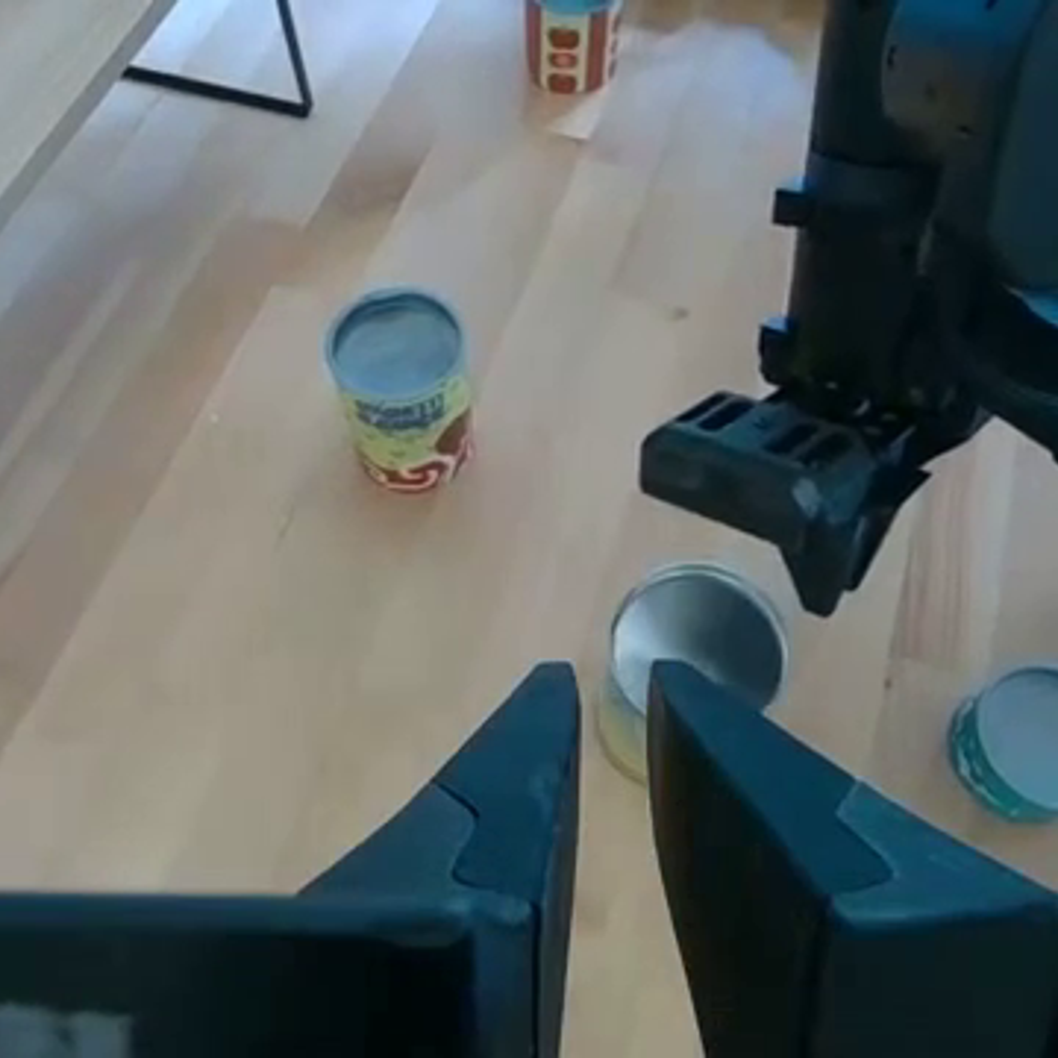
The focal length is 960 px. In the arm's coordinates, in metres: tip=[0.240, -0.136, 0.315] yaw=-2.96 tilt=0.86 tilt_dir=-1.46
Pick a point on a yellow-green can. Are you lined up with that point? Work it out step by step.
Yellow-green can: at (398, 336)
Spot straight below the gripper: (484, 967)
Gap right in the picture ≈ -0.047 m
Gap up in the picture ≈ 0.261 m
Picture right, in the arm's axes = (cos(yaw), sin(yaw)) = (cos(-2.96), sin(-2.96)) = (-0.984, -0.181)
Picture up, in the arm's axes = (-sin(yaw), cos(yaw)) = (0.181, -0.984)
Move = gap right * picture right + gap up * picture up = -0.047 * (-0.984, -0.181) + 0.261 * (0.181, -0.984) = (0.093, -0.248) m
Target = tip + move = (0.240, -0.136) + (0.093, -0.248) = (0.333, -0.384) m
Length of the move = sqrt(0.093^2 + (-0.248)^2) = 0.265 m
Lined up (within 0.02 m)? 0.265 >= 0.02, so no
